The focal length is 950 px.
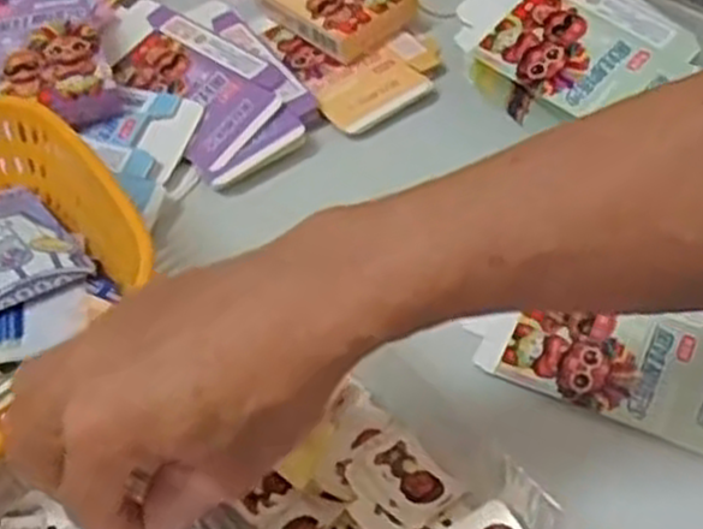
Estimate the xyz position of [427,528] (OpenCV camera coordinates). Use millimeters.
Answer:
(33, 114, 412)

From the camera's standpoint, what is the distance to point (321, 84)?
60.9 centimetres

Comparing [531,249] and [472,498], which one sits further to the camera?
[472,498]

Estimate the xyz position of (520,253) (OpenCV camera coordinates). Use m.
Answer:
(0.054, -0.004, 0.299)

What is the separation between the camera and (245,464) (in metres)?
0.33

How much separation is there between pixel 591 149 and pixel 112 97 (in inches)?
14.30

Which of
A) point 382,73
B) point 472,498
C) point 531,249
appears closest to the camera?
point 531,249

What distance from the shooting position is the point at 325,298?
310mm

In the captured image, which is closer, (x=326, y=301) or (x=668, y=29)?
(x=326, y=301)

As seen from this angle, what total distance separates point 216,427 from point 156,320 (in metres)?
0.04

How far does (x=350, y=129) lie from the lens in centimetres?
59.0

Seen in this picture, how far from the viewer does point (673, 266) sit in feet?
0.99

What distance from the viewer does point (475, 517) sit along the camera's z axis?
16.25 inches

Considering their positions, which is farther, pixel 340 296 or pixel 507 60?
pixel 507 60

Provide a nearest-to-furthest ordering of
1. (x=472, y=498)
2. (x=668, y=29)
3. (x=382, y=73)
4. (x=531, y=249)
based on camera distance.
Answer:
(x=531, y=249), (x=472, y=498), (x=668, y=29), (x=382, y=73)

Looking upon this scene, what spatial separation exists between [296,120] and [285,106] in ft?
0.05

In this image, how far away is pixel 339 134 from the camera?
588 millimetres

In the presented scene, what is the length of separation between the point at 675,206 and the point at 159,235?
33.6 centimetres

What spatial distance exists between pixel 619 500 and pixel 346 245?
205 mm

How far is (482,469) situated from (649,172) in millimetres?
192

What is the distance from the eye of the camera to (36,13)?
609mm

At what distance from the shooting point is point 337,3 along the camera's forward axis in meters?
0.63

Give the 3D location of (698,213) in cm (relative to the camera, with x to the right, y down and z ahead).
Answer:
(10.7, -1.6, 28.9)
